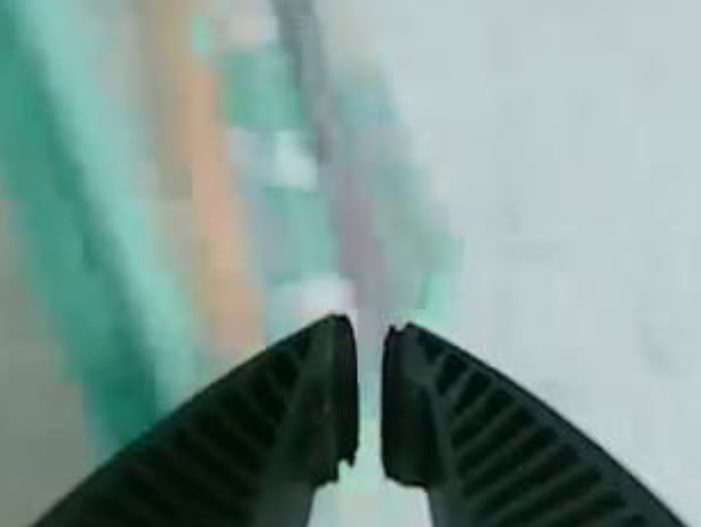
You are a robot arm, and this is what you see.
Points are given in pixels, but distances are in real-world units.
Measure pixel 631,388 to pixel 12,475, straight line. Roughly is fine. That's roughly 6 inches.
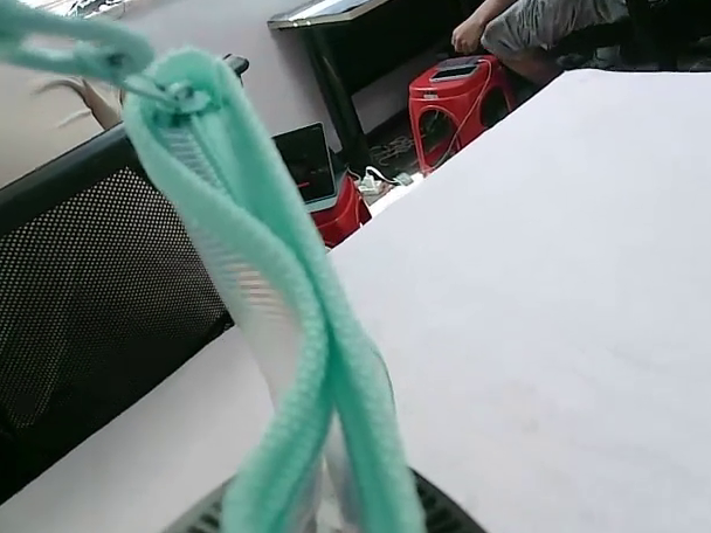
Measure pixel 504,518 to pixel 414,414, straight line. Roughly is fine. That's roughly 2 inches.
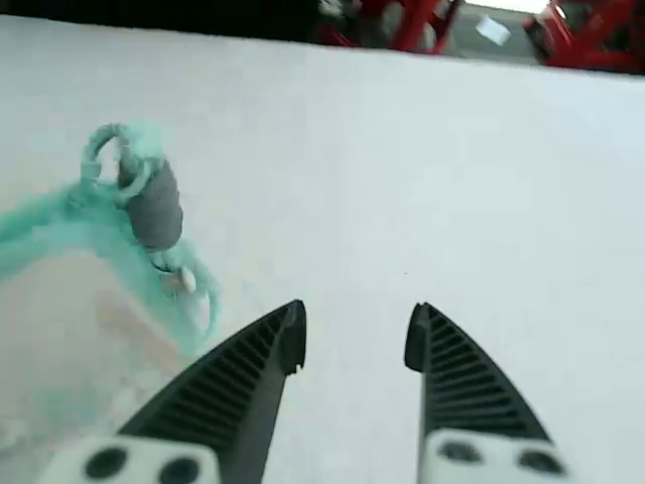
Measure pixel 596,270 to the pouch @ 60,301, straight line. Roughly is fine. That's roughly 18 inches.
